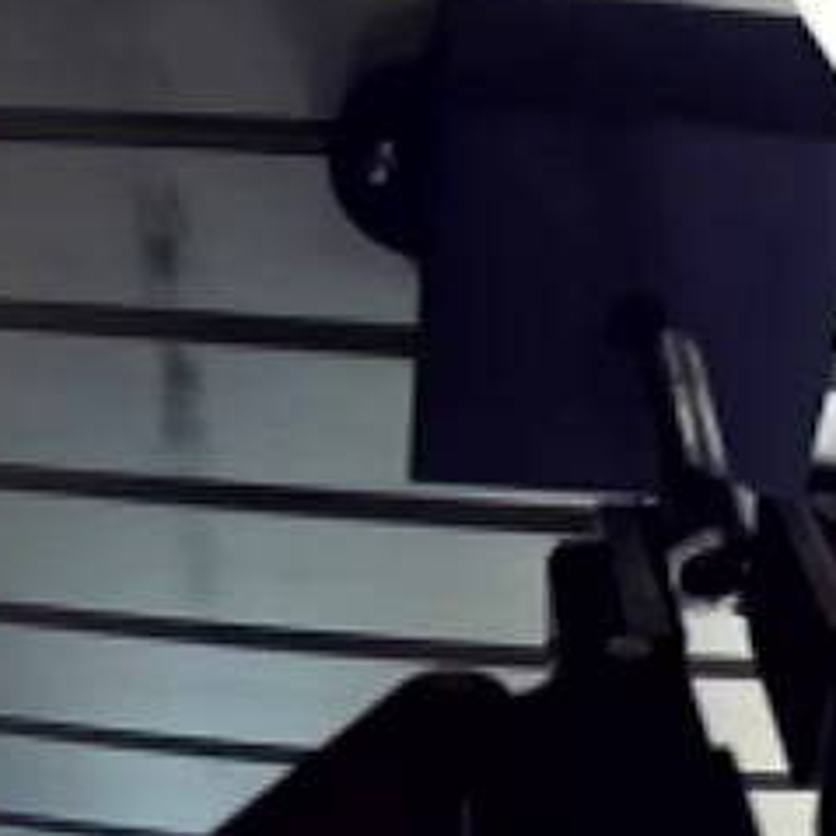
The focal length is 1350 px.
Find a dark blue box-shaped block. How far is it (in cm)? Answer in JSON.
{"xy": [634, 208], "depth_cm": 21.5}
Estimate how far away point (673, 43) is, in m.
0.241
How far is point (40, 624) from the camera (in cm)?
37.2
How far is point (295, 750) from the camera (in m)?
0.401
